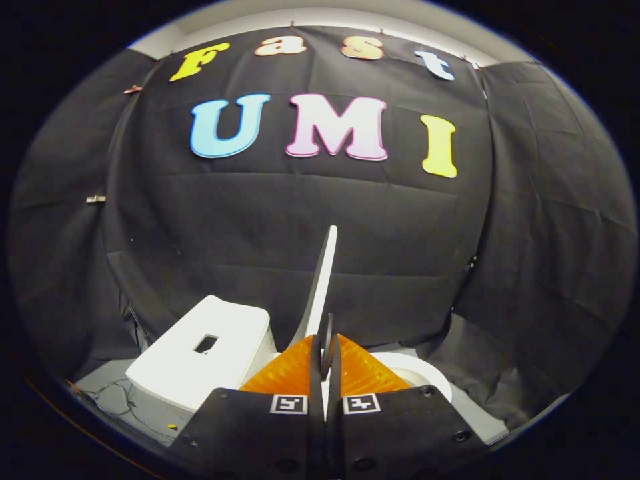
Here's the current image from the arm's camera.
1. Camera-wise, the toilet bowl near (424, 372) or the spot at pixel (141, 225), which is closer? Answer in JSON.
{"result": "toilet bowl near (424, 372)"}
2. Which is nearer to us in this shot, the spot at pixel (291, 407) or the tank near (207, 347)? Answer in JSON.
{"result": "spot at pixel (291, 407)"}
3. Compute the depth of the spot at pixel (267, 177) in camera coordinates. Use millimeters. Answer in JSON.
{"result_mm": 688}
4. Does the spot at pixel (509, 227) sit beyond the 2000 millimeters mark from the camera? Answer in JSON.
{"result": false}
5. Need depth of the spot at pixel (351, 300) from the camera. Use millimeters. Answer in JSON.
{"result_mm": 795}
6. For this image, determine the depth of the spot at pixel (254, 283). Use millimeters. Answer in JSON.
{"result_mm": 772}
